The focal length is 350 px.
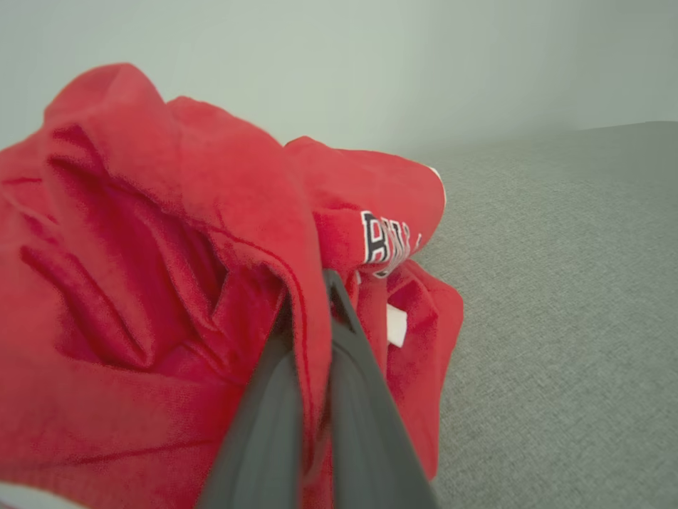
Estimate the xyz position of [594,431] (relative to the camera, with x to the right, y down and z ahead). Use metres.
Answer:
(0.113, 0.078, 0.164)

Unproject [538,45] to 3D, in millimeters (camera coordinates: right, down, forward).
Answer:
(257, -271, 471)

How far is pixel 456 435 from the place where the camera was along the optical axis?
0.16 metres

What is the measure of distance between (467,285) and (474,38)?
356 mm

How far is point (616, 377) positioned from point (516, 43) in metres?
0.43

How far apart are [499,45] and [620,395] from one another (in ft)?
1.41

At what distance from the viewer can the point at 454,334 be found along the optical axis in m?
0.18

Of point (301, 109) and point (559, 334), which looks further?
point (301, 109)

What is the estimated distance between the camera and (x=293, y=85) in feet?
1.27

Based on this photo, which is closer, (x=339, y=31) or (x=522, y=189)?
(x=522, y=189)

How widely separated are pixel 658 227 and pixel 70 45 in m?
0.51

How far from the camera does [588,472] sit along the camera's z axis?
151 mm

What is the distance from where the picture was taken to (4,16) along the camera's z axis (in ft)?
0.81

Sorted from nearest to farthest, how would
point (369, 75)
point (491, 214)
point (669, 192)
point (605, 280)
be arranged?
point (605, 280), point (491, 214), point (669, 192), point (369, 75)

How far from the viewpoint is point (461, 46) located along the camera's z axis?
42.9 centimetres

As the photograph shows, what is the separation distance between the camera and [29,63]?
0.910 ft

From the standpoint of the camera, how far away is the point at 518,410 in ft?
0.55

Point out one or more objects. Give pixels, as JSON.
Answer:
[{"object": "clothing", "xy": [132, 296]}]
